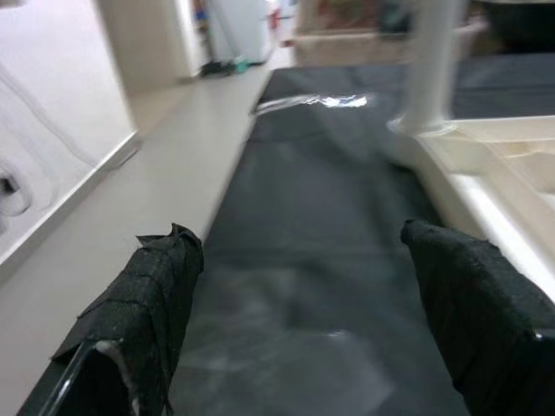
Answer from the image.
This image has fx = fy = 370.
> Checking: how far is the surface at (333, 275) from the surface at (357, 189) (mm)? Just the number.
119
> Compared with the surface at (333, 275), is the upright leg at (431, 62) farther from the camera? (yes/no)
Yes
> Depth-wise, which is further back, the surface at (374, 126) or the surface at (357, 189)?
surface at (374, 126)
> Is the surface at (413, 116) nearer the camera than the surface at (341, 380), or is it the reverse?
surface at (341, 380)
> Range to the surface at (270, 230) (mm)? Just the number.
309
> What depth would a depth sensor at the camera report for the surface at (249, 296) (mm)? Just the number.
249
